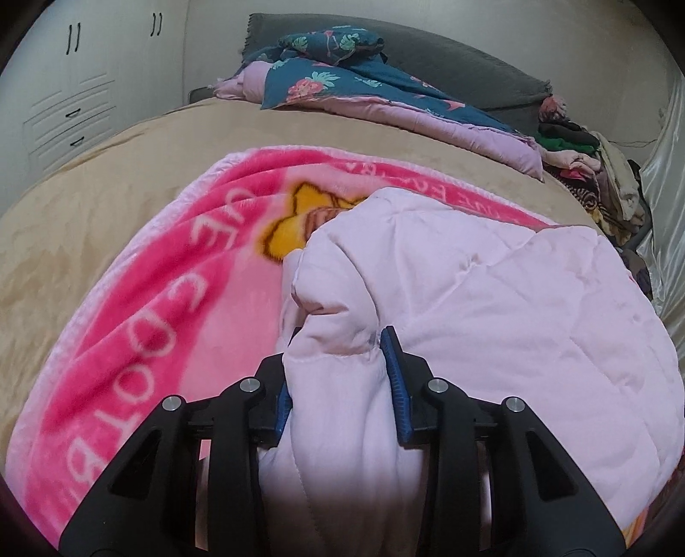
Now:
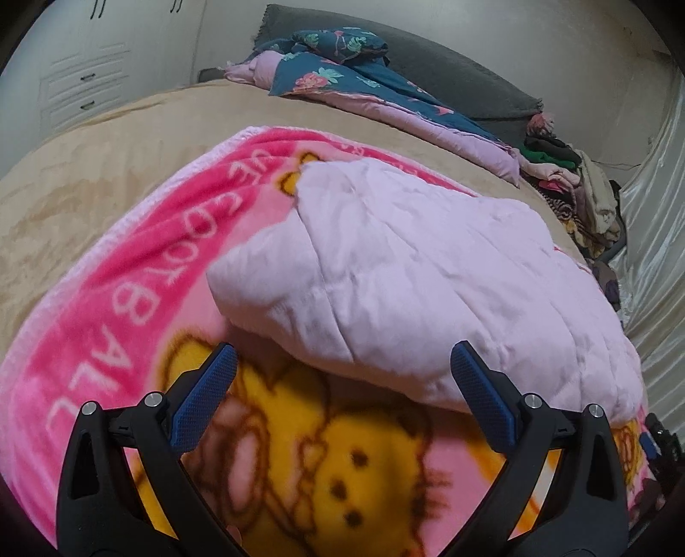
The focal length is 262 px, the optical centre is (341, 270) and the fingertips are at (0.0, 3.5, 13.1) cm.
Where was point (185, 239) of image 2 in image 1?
[137, 362]
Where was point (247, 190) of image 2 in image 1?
[215, 263]
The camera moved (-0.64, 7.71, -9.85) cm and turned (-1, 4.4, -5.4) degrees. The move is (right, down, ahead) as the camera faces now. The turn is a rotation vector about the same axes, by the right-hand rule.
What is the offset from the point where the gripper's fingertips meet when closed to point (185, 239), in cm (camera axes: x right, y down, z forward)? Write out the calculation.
In image 1: (137, 362)
Lens distortion: too large to triangulate
Depth by eye ≈ 21.9 cm
Right of the camera ≈ -15.0 cm
Down from the camera ≈ -2.9 cm
From the fingertips = (right, down, depth) − fingertips = (-15.0, -2.9, 21.9) − (0.0, 3.5, 13.1) = (-15.0, -6.4, 8.8) cm
If I closed now, would that point be between the fingertips? no
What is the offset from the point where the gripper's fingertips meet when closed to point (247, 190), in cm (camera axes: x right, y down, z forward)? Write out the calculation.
In image 1: (215, 263)
Lens distortion: small
Corrected for the turn = (215, 263) rotated by (1, -4.4, 5.4) degrees = (191, 245)
Disparity in x = 191 − 247 = -56 px
Pixels from centre = 191 − 341 = -150 px
Depth = (focal length × move right − pixels from centre × move ahead) / disparity = (262 × (-0.64) − (-150) × (-9.85)) / (-56) = (-167.68 − 1477.5) / (-56) = -1645.18 / (-56) = 29.4 cm
Right of the camera ≈ -11.5 cm
Down from the camera ≈ -9.8 cm
From the fingertips = (right, down, depth) − fingertips = (-11.5, -9.8, 29.4) − (0.0, 3.5, 13.1) = (-11.5, -13.3, 16.3) cm
If I closed now, would that point be between the fingertips? no
